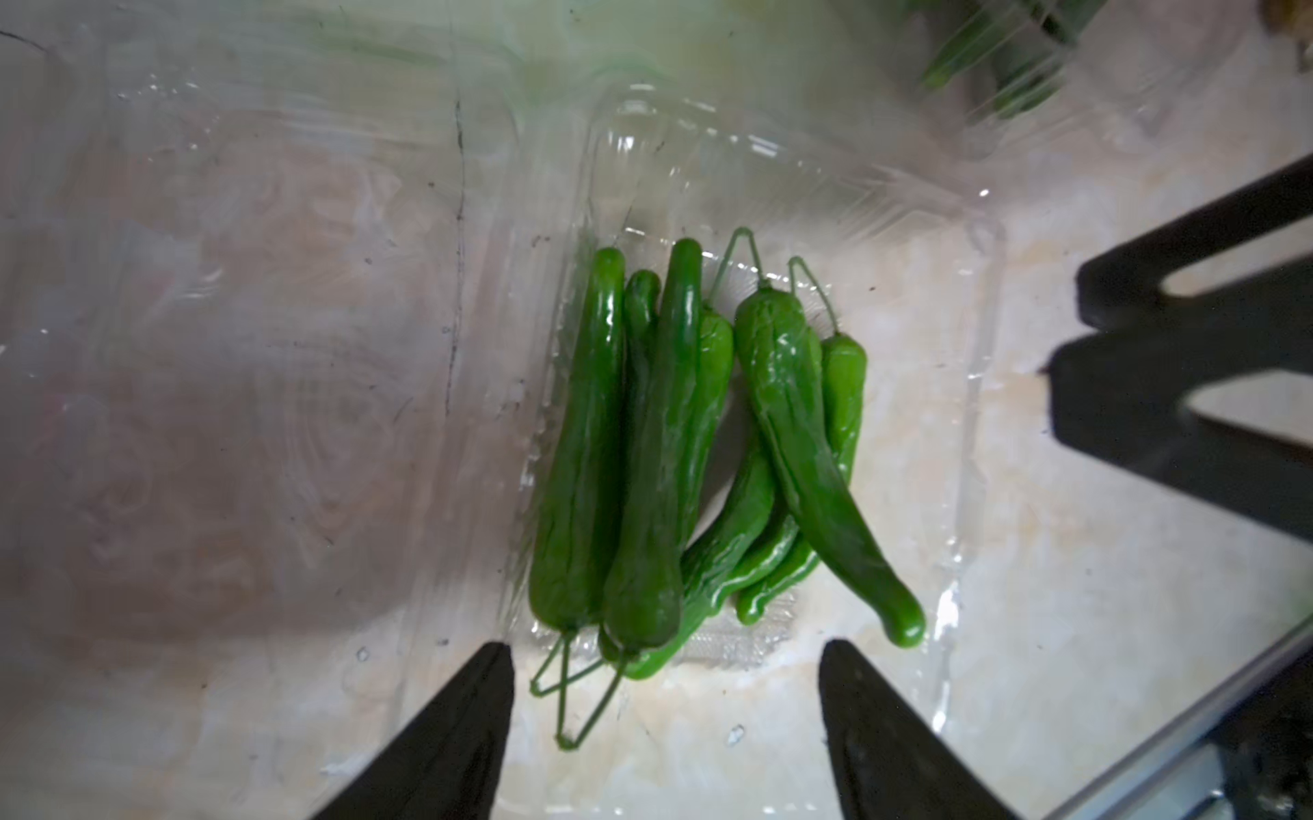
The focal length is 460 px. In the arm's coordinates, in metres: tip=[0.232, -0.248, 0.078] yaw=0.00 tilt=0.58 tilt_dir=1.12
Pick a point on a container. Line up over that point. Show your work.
Container: at (1014, 87)
Spot straight below the gripper: (643, 634)
Gap right in the picture ≈ 0.176 m
Gap up in the picture ≈ 0.184 m
Picture right, in the arm's axes = (cos(yaw), sin(yaw)) = (cos(0.00), sin(0.00)) = (1.000, 0.000)
Picture up, in the arm's axes = (-sin(yaw), cos(yaw)) = (0.000, 1.000)
Move = gap right · picture right + gap up · picture up = 0.176 · (1.000, 0.000) + 0.184 · (0.000, 1.000) = (0.176, 0.184) m
New position = tip + move = (0.232, -0.248) + (0.176, 0.184) = (0.408, -0.064) m
Length of the move = √(0.176² + 0.184²) = 0.255 m
Already lined up (within 0.02 m)? 0.255 ≥ 0.02, so no
